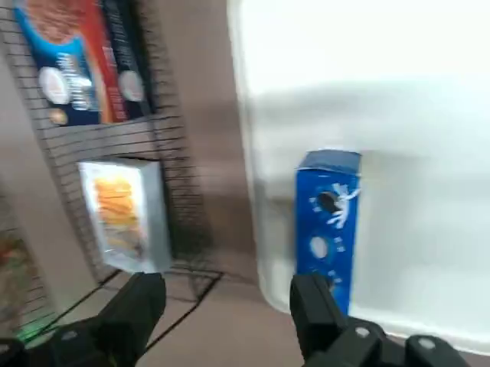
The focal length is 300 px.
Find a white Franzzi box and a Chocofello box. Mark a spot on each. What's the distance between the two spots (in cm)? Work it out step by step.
White Franzzi box: pixel (123, 194), depth: about 36.2 cm
Chocofello box: pixel (327, 175), depth: about 24.1 cm
Offset in the image plane: about 21.7 cm
Depth offset = 36.2 - 24.1 = 12.1 cm
Distance = sqrt(offset in the image plane^2 + depth offset^2) = sqrt(21.7^2 + 12.1^2) = 24.8 cm
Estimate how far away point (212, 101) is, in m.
0.326
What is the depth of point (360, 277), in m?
0.329
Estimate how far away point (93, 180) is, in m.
0.377
